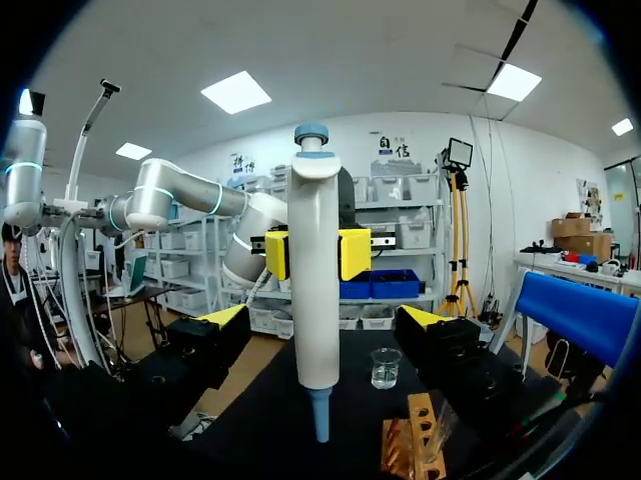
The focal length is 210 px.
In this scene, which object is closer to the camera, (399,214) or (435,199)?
(435,199)

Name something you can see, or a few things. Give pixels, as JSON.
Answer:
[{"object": "glass beaker", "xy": [386, 369]}]

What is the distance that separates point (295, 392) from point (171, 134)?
341.3 cm

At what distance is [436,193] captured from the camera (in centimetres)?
166.6

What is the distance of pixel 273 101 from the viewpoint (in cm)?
203.1

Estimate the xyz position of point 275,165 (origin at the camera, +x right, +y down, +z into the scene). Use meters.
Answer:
(-0.629, -0.886, 2.585)

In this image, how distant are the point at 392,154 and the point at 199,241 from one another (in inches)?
99.56

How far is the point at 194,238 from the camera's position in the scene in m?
2.258

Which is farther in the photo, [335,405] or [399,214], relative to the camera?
[399,214]

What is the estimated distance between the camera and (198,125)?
2227 millimetres

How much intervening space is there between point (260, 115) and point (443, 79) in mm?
2174

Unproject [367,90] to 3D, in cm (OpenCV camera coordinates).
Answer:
(45.8, -155.3, 187.2)

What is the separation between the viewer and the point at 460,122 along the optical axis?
6.703 feet

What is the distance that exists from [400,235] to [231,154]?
2563 mm

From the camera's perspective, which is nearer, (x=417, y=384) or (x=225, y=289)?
(x=417, y=384)

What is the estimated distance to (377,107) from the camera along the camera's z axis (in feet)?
7.168

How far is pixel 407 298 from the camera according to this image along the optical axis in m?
1.645

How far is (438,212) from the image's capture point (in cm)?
195.4
